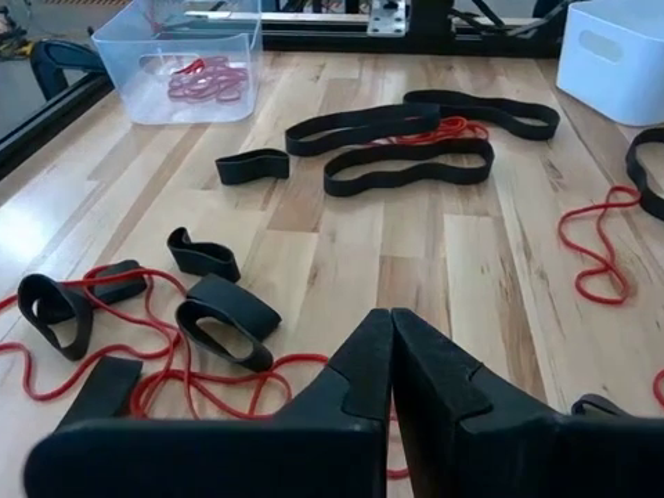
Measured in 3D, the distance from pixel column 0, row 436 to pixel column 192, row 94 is 31.4 centimeters.
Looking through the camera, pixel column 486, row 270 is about 28.3 centimeters away.
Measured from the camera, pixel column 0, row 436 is 21.3 centimeters away.
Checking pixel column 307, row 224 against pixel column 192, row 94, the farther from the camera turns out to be pixel column 192, row 94.
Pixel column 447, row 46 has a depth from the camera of 57.6 centimeters.
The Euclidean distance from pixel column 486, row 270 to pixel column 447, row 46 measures 40.7 centimeters.
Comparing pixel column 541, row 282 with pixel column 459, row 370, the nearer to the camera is pixel column 459, row 370.
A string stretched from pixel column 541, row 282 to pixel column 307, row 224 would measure 16.1 centimeters.
